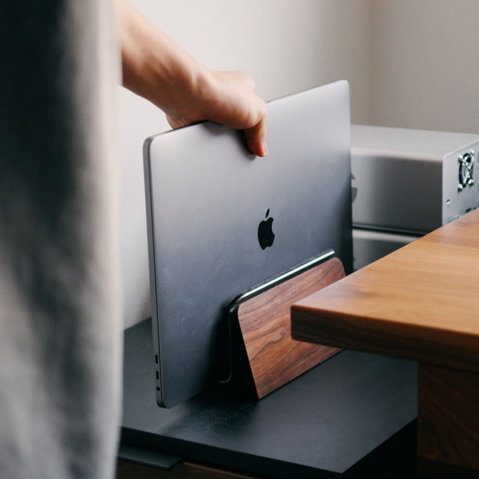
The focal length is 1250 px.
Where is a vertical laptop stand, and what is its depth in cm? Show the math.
Location: (276, 330)
Edge pixels: (253, 394), (333, 257)
Span in the image = √((333 − 253)² + (394 − 257)²) = 159 px
True span ≈ 15.1 cm
Depth = focal length × true span ÷ span in the image = 1250 × 15.1 ÷ 159 = 118.7 cm
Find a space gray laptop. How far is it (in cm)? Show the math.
Location: (239, 224)
Edge pixels: (158, 403), (342, 80)
Span in the image = √((342 − 158)² + (403 − 80)²) = 372 px
True span ≈ 34.2 cm
Depth = focal length × true span ÷ span in the image = 1250 × 34.2 ÷ 372 = 114.9 cm
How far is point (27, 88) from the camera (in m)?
0.51
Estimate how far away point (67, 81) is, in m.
0.51
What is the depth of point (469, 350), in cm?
89.8
